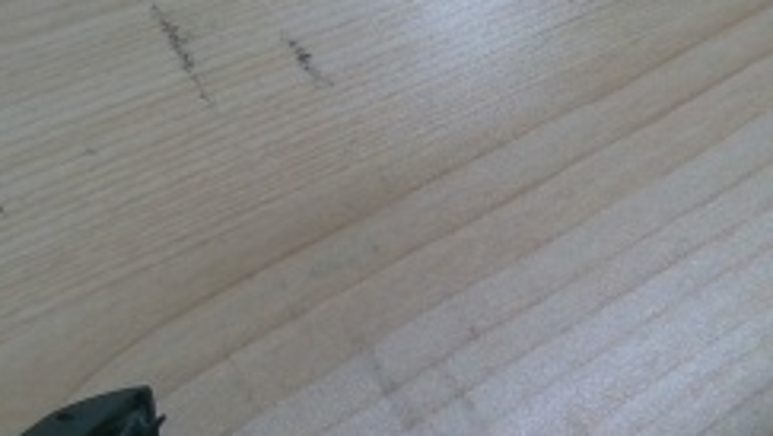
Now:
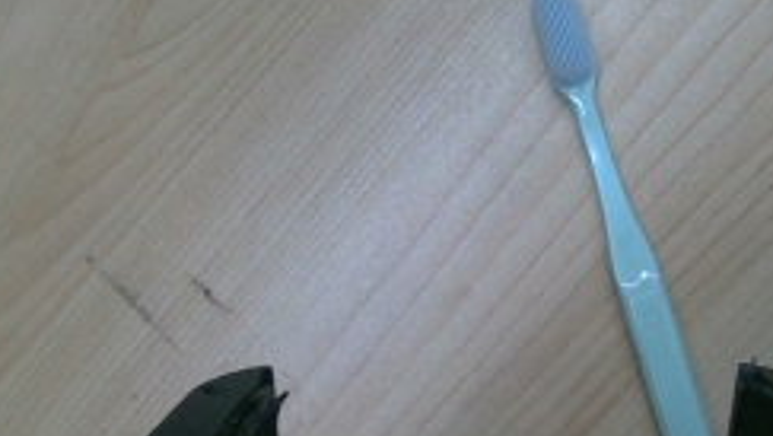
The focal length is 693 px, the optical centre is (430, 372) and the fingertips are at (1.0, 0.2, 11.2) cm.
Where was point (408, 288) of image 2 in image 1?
[629, 114]
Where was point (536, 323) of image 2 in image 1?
out of view
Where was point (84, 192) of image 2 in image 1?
out of view
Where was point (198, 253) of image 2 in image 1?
[316, 17]
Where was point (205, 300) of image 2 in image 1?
[293, 65]
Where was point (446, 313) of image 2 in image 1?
[682, 156]
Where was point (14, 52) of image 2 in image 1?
out of view
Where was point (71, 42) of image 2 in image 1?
out of view
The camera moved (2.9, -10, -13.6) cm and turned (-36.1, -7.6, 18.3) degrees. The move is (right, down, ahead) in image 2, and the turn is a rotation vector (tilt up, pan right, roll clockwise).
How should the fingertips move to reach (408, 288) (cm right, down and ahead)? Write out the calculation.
In image 1: (629, 114)
Lens distortion: small
Corrected for the turn = (629, 114) rotated by (36.1, 7.6, -18.3) degrees = (654, -871)
Shift in y = -871 - 288 = -1159 px
Pixels from centre = -871 - 372 = -1243 px
Depth = (focal length × move down - pixels from centre × move ahead) / shift = (693 × (-10) - (-1243) × (-13.6)) / (-1159) = (-6930 - 16904.8) / (-1159) = -23834.8 / (-1159) = 20.6 cm
Right of the camera = (x - centre x) × depth / focal length = (408 - 430) × 20.6 / 693 = -0.7 cm
Down from the camera = (y - centre y) × depth / focal length = (288 - 372) × 20.6 / 693 = -2.5 cm
Offset = (right, down, depth) - fingertips = (-0.7, -2.5, 20.6) - (1.0, 0.2, 11.2) = (-1.7, -2.7, 9.4) cm
Between the fingers? no
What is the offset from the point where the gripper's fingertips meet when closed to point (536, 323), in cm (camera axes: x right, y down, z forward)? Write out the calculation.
In image 1: out of view, so can't triangulate
Estimated depth ≈ 20.1 cm
Right of the camera = (x - centre x) × depth / focal length = (536 - 430) × 20.1 / 693 = 3.1 cm
Down from the camera = (y - centre y) × depth / focal length = (323 - 372) × 20.1 / 693 = -1.4 cm
Offset = (right, down, depth) - fingertips = (3.1, -1.4, 20.1) - (1.0, 0.2, 11.2) = (2.1, -1.6, 8.9) cm
Between the fingers? no
